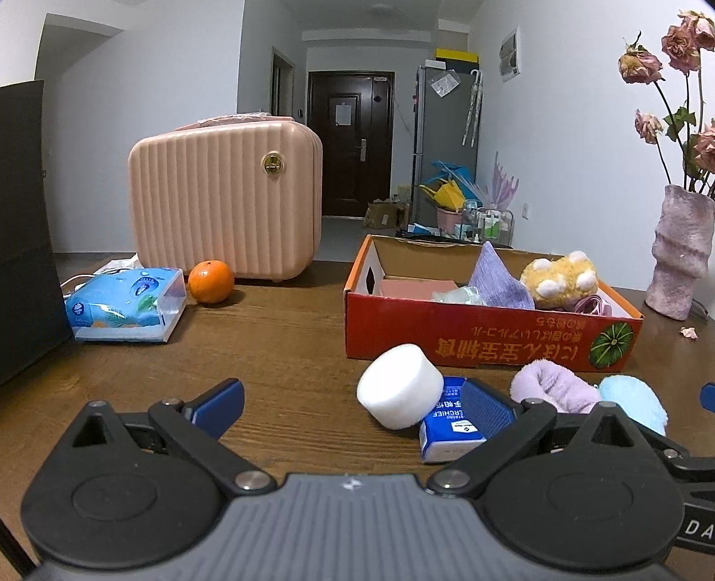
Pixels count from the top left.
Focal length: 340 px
Which is further off, the white foam cylinder at (399,387) or the red cardboard box at (487,341)?
The red cardboard box
what is distance between the spot at pixel (236,362) and the blue tissue pack at (449,423)
207 millimetres
What depth does the camera see the pink case at (226,203) at?
440 millimetres
nearer the camera? the blue tissue box at (126,305) or the blue tissue pack at (449,423)
The blue tissue pack
Estimate the camera's range to the spot at pixel (371,178).
4547 millimetres
In this picture, how far from the camera is the spot at pixel (421,69)?
2459 millimetres
farther from camera: the yellow plush at (562,278) than the light blue plush at (633,398)?
Yes
Range to the lilac fluffy roll at (553,387)?
214 millimetres
